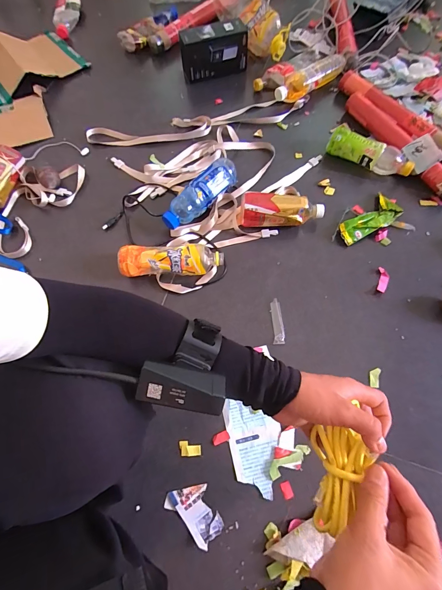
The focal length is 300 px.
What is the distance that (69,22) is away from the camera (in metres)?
0.955

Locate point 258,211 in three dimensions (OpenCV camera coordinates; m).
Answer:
(0.080, -0.178, 0.642)

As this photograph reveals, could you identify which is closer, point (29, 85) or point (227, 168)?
point (227, 168)

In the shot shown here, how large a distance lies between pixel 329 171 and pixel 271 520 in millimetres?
743

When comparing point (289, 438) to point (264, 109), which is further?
point (264, 109)

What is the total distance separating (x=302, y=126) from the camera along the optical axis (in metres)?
0.811

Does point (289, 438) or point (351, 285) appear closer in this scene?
point (289, 438)

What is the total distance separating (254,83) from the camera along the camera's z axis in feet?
2.732

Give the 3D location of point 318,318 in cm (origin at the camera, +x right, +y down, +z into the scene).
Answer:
(19.7, 4.8, 61.2)

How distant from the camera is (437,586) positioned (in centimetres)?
20.1

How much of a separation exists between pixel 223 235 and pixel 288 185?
0.217 metres

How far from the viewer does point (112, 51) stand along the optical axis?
925mm

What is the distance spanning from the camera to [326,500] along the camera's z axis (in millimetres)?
273

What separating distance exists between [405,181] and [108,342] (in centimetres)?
76.4

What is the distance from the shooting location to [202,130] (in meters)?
0.811

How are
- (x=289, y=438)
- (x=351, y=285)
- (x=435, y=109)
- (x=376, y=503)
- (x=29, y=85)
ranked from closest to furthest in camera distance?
(x=376, y=503) < (x=289, y=438) < (x=351, y=285) < (x=435, y=109) < (x=29, y=85)

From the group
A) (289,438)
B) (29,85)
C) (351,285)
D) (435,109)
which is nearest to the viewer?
(289,438)

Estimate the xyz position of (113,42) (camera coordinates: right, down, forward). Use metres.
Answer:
(-0.327, -0.767, 0.915)

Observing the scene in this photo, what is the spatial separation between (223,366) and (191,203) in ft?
1.591

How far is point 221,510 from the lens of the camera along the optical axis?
497mm

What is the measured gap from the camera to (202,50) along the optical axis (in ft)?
2.653

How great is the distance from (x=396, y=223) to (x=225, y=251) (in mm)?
388

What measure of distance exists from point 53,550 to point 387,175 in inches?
34.05
